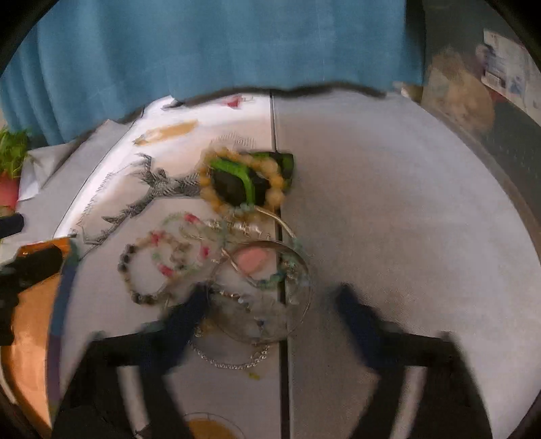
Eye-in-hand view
Given the spot at pixel (403,306) and the spot at pixel (111,264), return the one closer to the camera. From the camera's viewpoint, the closer of the spot at pixel (403,306) and the spot at pixel (111,264) is the spot at pixel (403,306).
Relative to the camera, is the spot at pixel (287,92) nearer than the spot at pixel (342,176)? (Y/N) N
Please report the distance between the lens and the spot at pixel (314,346). The spot at pixel (314,346) is at a depth of 104 mm.
Which one's nearer, the spot at pixel (269,162) or the spot at pixel (210,75)? Of the spot at pixel (269,162) and the spot at pixel (210,75), the lower depth value goes to the spot at pixel (269,162).
If you stretched a string from the spot at pixel (111,264) straight to the spot at pixel (314,346), how long would it be? Measured point to point, the spot at pixel (111,264) and the spot at pixel (314,346) are 177 mm apart.
How far does the spot at pixel (210,75) sit from the spot at pixel (287,92)? From the spot at pixel (287,92) to the spot at pixel (210,75) it is 162 mm.
